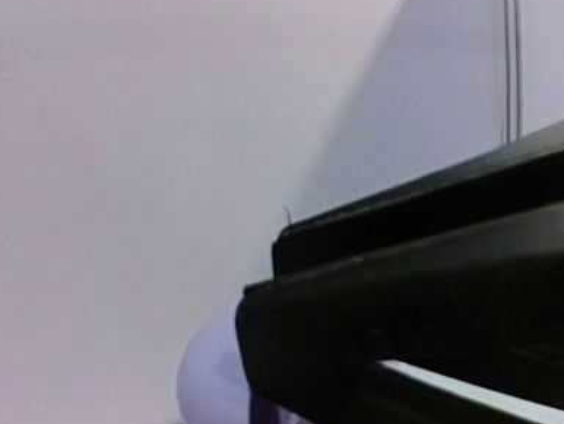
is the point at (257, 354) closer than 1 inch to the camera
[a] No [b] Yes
a
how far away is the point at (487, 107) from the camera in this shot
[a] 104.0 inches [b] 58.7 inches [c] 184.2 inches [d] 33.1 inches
d
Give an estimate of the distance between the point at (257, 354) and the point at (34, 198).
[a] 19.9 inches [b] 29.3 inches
a
